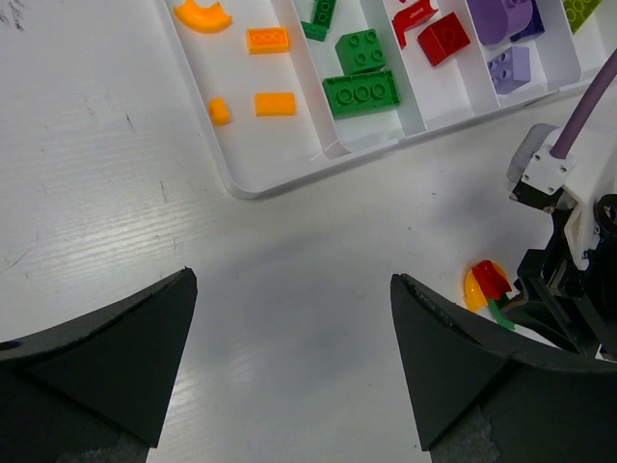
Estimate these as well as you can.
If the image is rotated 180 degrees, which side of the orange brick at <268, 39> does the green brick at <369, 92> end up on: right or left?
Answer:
left
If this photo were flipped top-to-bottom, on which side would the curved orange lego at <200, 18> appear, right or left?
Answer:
left
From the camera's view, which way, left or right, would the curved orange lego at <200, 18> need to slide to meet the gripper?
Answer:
right
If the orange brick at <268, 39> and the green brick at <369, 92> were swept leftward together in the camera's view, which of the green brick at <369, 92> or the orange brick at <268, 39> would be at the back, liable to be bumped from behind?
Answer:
the green brick
